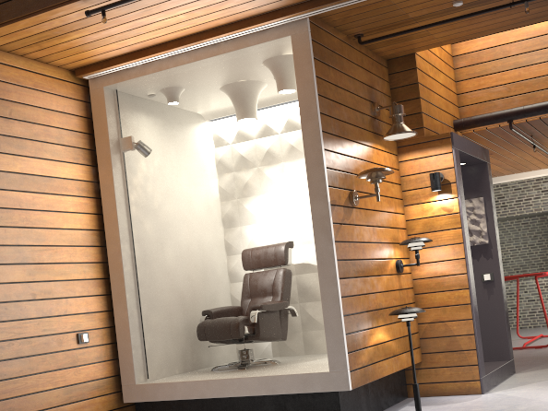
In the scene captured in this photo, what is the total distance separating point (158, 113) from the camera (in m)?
7.48

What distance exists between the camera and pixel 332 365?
18.9 ft

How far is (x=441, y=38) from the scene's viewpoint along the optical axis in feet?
23.1

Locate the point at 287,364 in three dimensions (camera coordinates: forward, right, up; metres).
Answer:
(6.83, 0.11, -1.35)

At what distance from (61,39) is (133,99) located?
1220 mm

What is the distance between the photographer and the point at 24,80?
20.6ft

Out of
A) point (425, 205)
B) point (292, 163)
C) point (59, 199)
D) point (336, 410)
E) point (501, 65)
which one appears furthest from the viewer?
point (501, 65)

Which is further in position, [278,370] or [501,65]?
[501,65]

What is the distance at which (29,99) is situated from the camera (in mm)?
6281

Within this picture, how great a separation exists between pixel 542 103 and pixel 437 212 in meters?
1.69

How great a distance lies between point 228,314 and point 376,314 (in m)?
1.57

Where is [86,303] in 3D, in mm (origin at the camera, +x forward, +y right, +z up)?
(6457, -1489, -780)

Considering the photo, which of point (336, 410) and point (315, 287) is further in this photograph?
point (315, 287)

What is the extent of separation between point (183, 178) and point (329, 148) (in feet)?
6.82

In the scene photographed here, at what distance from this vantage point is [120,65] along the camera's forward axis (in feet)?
21.6

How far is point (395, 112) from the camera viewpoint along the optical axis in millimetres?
6884

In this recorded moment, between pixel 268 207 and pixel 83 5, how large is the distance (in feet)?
10.1

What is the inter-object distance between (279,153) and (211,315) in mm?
1751

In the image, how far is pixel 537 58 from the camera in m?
8.30

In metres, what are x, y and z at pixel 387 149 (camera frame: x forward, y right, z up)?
(7.21, 1.00, 0.48)

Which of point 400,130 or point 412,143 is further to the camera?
point 412,143

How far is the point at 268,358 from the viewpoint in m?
7.29

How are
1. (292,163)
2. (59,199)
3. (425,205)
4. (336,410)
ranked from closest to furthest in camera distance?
(336,410), (59,199), (425,205), (292,163)
